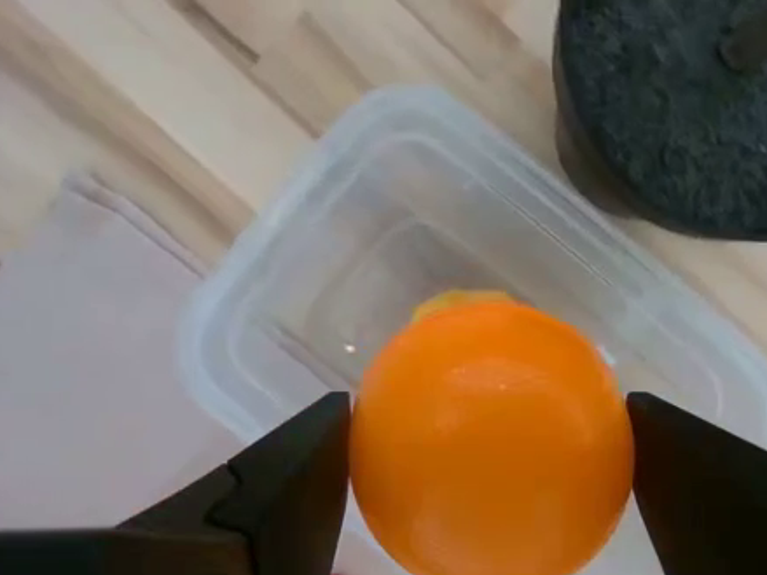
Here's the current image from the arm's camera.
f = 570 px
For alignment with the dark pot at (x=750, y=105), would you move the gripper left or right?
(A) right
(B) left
(A) right
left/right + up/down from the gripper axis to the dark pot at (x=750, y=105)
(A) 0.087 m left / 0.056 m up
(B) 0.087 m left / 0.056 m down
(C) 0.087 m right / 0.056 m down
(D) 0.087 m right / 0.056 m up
(D) 0.087 m right / 0.056 m up
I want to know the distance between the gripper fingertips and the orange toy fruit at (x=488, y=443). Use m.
0.022 m
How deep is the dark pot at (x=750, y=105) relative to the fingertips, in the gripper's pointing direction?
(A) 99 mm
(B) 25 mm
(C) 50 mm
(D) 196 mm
(A) 99 mm
